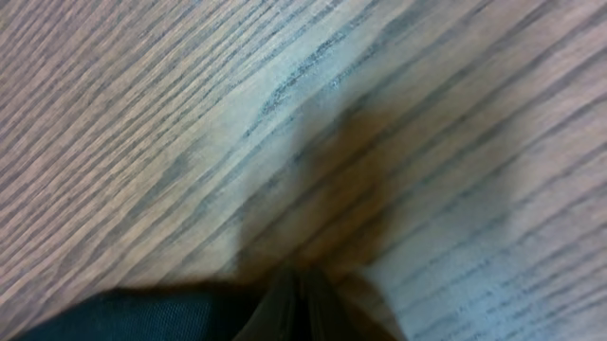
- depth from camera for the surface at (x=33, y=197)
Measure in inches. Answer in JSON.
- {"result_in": 4.7}
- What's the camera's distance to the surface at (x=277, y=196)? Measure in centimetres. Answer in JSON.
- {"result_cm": 10.4}
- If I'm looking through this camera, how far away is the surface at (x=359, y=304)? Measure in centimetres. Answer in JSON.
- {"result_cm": 10.5}
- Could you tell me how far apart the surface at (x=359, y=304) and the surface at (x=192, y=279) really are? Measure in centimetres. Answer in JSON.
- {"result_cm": 6.2}
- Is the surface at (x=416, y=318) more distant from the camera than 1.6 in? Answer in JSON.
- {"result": true}
